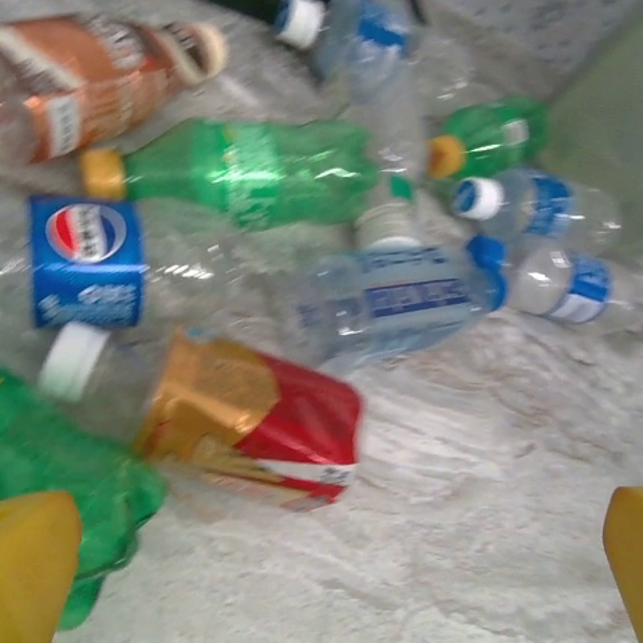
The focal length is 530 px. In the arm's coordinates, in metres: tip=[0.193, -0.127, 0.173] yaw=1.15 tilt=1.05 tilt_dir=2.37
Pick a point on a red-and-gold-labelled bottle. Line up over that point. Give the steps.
Red-and-gold-labelled bottle: pixel (252, 422)
Where the gripper would land: (139, 571)
Error right in the image ≈ 0.023 m
Error up in the image ≈ 0.052 m
Image right, in the arm's axes = (cos(yaw), sin(yaw)) = (cos(1.15), sin(1.15)) = (0.408, 0.913)
Image up, in the arm's axes = (-sin(yaw), cos(yaw)) = (-0.913, 0.408)
Move = error right × image right + error up × image up = 0.023 × (0.408, 0.913) + 0.052 × (-0.913, 0.408) = (-0.038, 0.042) m
New position = tip + move = (0.193, -0.127) + (-0.038, 0.042) = (0.155, -0.085) m
Length of the move = √((-0.038)² + 0.042²) = 0.057 m
Lined up before the move (within 0.02 m)? 0.057 ≥ 0.02, so no
